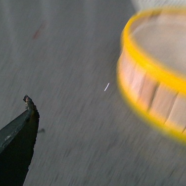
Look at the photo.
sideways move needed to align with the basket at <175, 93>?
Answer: For the basket at <175, 93>: 6 cm to the right.
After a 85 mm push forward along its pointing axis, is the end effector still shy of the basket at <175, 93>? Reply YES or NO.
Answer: NO
